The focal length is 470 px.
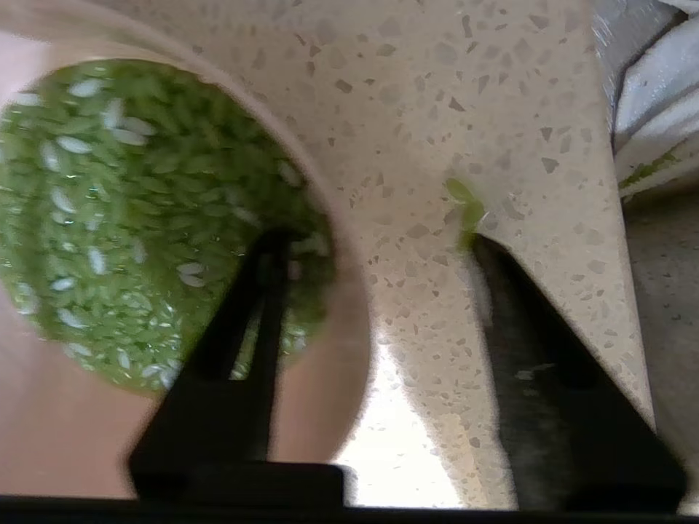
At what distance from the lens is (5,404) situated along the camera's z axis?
0.13 m

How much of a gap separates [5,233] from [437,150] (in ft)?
0.41

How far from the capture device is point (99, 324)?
13.8cm

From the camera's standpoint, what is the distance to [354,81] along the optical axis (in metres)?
0.12

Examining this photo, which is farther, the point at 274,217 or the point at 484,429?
the point at 484,429

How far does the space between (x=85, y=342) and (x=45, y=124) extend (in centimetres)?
6.5

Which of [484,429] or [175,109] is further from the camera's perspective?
[484,429]

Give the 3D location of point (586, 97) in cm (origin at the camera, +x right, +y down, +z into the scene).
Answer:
(5.8, -4.0, 11.6)

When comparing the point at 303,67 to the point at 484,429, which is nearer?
the point at 303,67

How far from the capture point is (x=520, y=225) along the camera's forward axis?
13.3 centimetres

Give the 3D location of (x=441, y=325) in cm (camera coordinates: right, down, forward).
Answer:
(2.9, 2.0, 15.2)

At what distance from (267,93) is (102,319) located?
3.21 inches

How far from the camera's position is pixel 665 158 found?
306 mm

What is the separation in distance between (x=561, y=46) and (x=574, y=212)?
0.04 meters

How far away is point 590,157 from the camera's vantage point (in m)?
0.12

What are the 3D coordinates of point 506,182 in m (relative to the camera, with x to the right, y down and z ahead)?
(0.042, -0.022, 0.129)

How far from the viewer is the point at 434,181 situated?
13.3 cm

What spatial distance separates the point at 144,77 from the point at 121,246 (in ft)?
0.15

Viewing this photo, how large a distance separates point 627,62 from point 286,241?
291 mm

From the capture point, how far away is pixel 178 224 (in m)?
0.12

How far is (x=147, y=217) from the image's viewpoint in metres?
0.12
